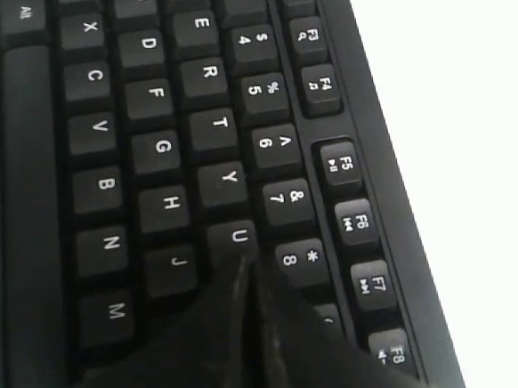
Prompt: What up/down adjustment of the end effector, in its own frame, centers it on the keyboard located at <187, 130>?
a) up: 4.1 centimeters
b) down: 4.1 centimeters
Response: a

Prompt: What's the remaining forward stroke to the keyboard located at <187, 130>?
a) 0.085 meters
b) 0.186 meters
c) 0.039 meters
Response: c

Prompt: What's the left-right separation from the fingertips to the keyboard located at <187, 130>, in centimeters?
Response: left: 2.0 centimeters

